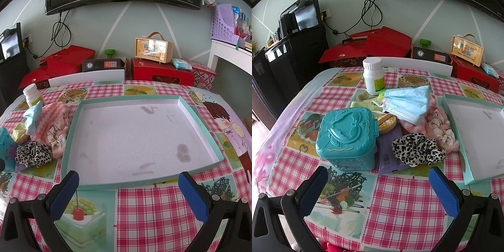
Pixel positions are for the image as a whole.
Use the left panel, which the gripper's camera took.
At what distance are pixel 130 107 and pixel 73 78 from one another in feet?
1.228

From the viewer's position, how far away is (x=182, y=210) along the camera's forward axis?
0.445 ft

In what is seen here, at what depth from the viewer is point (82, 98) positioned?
1.245 feet

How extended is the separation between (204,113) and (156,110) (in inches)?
6.67

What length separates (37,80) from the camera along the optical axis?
20.66 inches

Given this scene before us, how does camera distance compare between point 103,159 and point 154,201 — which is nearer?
point 154,201

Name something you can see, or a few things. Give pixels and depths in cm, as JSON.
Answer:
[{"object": "leopard-print scrunchie", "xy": [33, 153], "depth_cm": 18.3}, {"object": "floral pink scrunchie", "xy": [57, 133], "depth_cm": 22.6}, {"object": "pink-and-white cloth", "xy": [52, 118], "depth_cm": 25.3}, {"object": "blue face mask", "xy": [32, 116], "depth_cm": 19.3}, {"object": "shallow teal tray", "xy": [67, 145], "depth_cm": 20.2}]

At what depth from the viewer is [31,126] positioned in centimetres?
19.1

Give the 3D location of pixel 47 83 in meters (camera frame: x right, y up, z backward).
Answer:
(-0.525, 0.301, -0.633)

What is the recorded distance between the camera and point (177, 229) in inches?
4.41

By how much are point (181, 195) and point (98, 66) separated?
1.828 ft

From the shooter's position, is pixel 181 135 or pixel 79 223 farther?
pixel 181 135

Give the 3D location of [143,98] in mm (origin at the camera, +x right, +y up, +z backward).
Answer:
(50, 77, -329)

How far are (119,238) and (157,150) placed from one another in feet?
0.560

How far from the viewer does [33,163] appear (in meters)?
0.169

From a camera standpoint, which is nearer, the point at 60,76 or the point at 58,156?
the point at 58,156

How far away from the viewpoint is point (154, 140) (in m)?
0.241

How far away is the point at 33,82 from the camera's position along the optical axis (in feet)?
1.717
